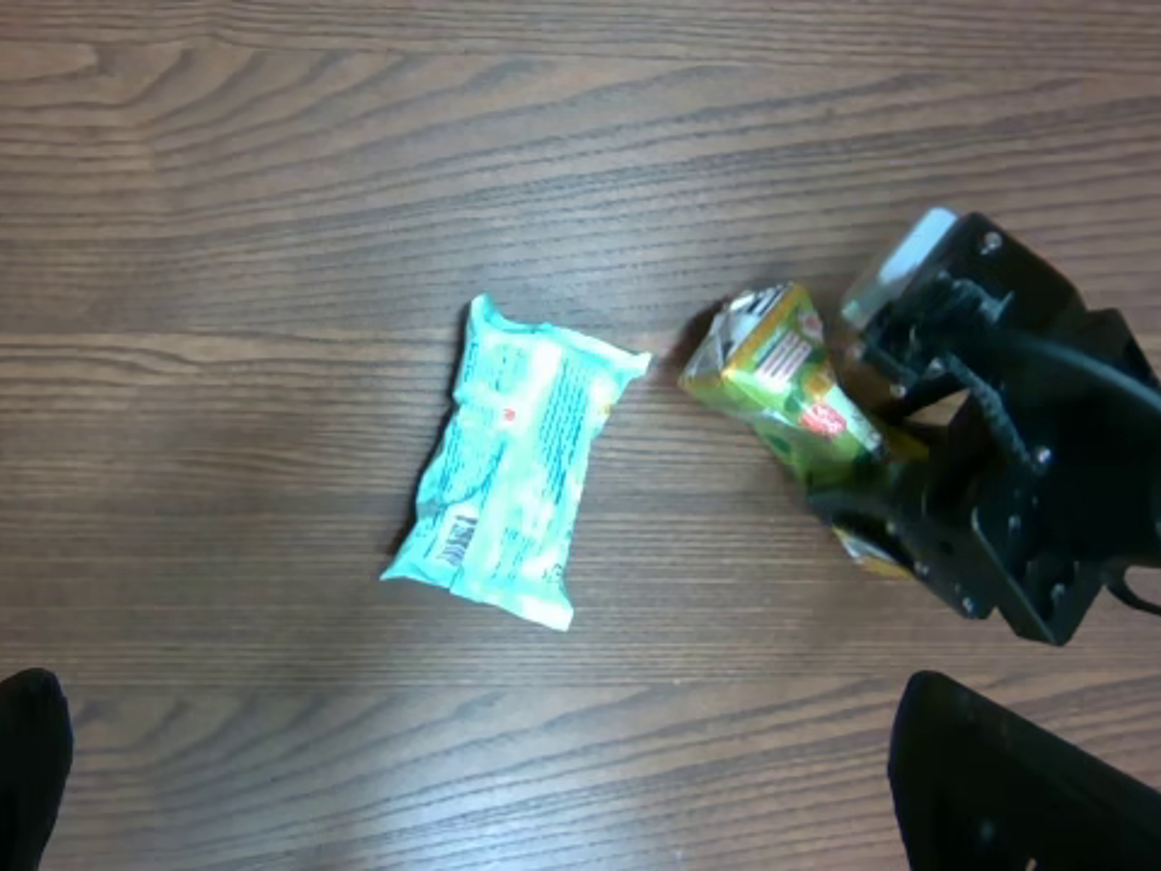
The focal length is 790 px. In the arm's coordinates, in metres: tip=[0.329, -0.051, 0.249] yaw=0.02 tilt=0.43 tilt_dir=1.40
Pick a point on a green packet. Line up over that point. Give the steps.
Green packet: pixel (758, 373)
Where the gripper would land: (414, 498)
Offset right in the picture ~ 0.127 m
Offset up in the picture ~ 0.052 m
Picture right, in the arm's axes = (cos(yaw), sin(yaw)) = (cos(0.02), sin(0.02)) = (1.000, 0.020)
Picture up, in the arm's axes = (-sin(yaw), cos(yaw)) = (-0.020, 1.000)
Move = offset right * picture right + offset up * picture up = 0.127 * (1.000, 0.020) + 0.052 * (-0.020, 1.000) = (0.126, 0.055) m
Target = tip + move = (0.329, -0.051) + (0.126, 0.055) = (0.455, 0.004) m
Length of the move = sqrt(0.126**2 + 0.055**2) = 0.137 m
Lined up to begin with (within 0.02 m)? 0.137 >= 0.02, so no
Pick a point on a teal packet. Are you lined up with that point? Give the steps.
Teal packet: pixel (543, 378)
Where the gripper would land: (414, 498)
Offset right in the picture ~ 0.052 m
Offset up in the picture ~ 0.052 m
Picture right, in the arm's axes = (cos(yaw), sin(yaw)) = (cos(0.02), sin(0.02)) = (1.000, 0.020)
Picture up, in the arm's axes = (-sin(yaw), cos(yaw)) = (-0.020, 1.000)
Move = offset right * picture right + offset up * picture up = 0.052 * (1.000, 0.020) + 0.052 * (-0.020, 1.000) = (0.051, 0.053) m
Target = tip + move = (0.329, -0.051) + (0.051, 0.053) = (0.380, 0.002) m
Length of the move = sqrt(0.051**2 + 0.053**2) = 0.074 m
Lined up (within 0.02 m)? 0.074 >= 0.02, so no
